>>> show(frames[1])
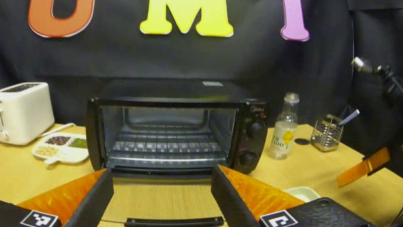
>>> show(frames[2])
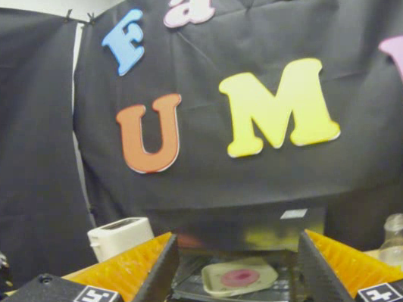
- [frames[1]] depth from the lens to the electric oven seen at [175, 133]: 521mm
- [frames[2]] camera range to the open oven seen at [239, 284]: 419mm
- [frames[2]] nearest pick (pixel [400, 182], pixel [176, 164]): Pixel [400, 182]
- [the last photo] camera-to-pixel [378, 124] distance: 531mm
